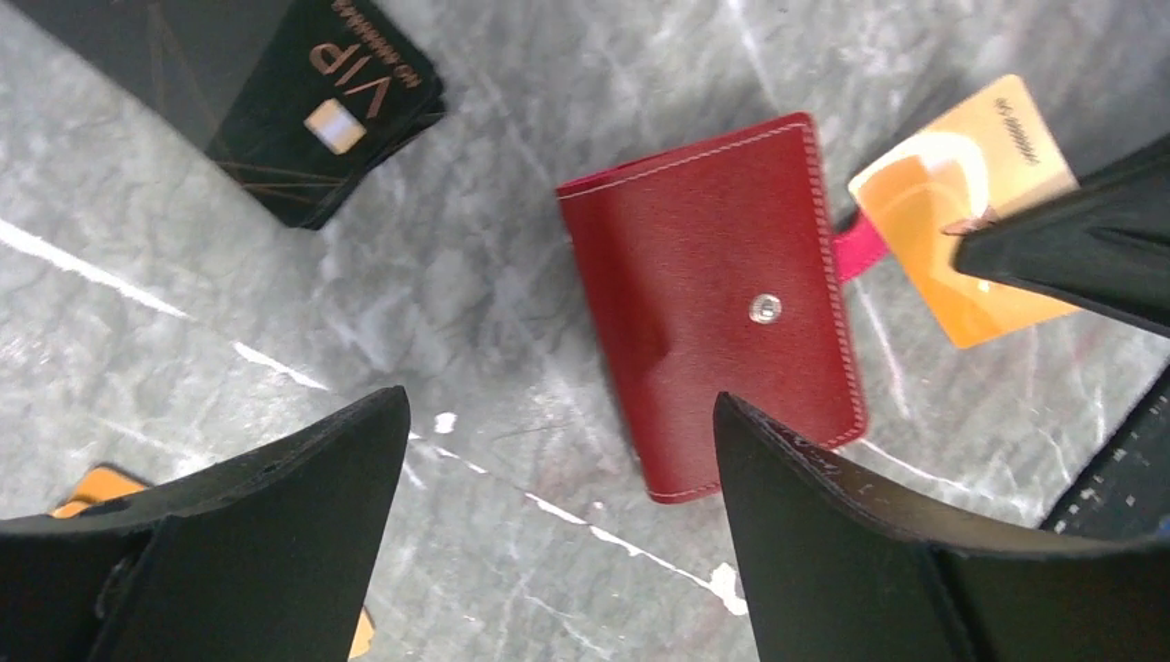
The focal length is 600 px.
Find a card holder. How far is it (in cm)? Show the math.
Location: (696, 224)
Endpoints: (602, 347), (838, 279)
Span in pixels = √((838 - 602)² + (347 - 279)²) = 246 px
Physical span ≈ 7.3 cm
Distance = focal length · physical span / span in pixels = 600 · 7.3 / 246 = 17.8 cm
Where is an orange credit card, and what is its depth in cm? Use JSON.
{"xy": [977, 168], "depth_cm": 18.8}
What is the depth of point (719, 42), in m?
0.174
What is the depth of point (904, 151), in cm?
19.0
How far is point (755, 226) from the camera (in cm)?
16.8
